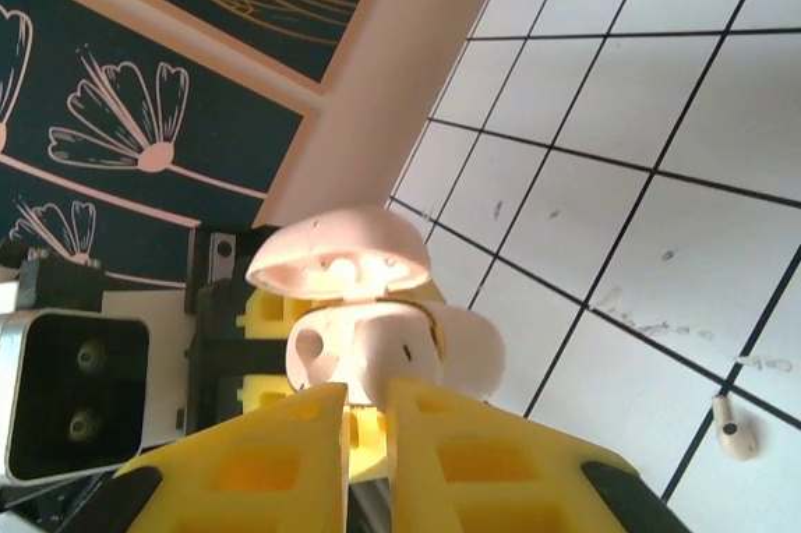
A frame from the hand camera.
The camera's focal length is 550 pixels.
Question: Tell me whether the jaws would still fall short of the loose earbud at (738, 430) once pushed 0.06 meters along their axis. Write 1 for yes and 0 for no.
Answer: 1

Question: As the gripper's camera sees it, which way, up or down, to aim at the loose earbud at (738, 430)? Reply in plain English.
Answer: Aiming the end effector at the loose earbud at (738, 430) requires, in the camera image, a move down.

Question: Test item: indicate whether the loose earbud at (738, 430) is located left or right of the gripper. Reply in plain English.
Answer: Measured against the claw, the loose earbud at (738, 430) lies right.

